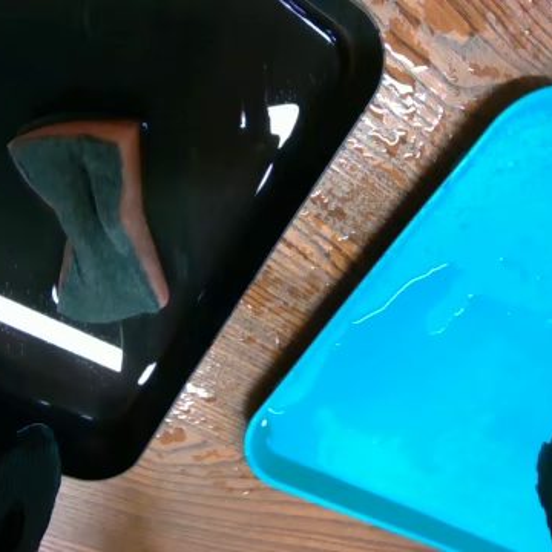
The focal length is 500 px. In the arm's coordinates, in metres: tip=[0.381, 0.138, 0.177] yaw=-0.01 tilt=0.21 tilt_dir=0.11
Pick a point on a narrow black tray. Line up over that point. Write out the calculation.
Narrow black tray: at (253, 169)
Spot straight below the gripper: (230, 198)
Offset right in the picture ≈ 0.013 m
Offset up in the picture ≈ 0.015 m
Picture right, in the arm's axes = (cos(yaw), sin(yaw)) = (cos(-0.01), sin(-0.01)) = (1.000, -0.010)
Picture up, in the arm's axes = (-sin(yaw), cos(yaw)) = (0.010, 1.000)
Move = offset right × picture right + offset up × picture up = 0.013 × (1.000, -0.010) + 0.015 × (0.010, 1.000) = (0.013, 0.015) m
Goal = tip + move = (0.381, 0.138) + (0.013, 0.015) = (0.394, 0.153) m
Length of the move = √(0.013² + 0.015²) = 0.01985 m
Lined up already (within 0.02 m)? 0.01985 < 0.02, so yes
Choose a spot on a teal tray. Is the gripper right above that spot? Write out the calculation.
Teal tray: at (545, 307)
Spot straight below the gripper: (230, 198)
Offset right in the picture ≈ 0.201 m
Offset up in the picture ≈ -0.082 m
Picture right, in the arm's axes = (cos(yaw), sin(yaw)) = (cos(-0.01), sin(-0.01)) = (1.000, -0.010)
Picture up, in the arm's axes = (-sin(yaw), cos(yaw)) = (0.010, 1.000)
Move = offset right × picture right + offset up × picture up = 0.201 × (1.000, -0.010) + (-0.082) × (0.010, 1.000) = (0.200, -0.084) m
Goal = tip + move = (0.381, 0.138) + (0.200, -0.084) = (0.581, 0.054) m
Length of the move = √(0.200² + (-0.084)²) = 0.217 m
Lined up (within 0.02 m)? 0.217 ≥ 0.02, so no
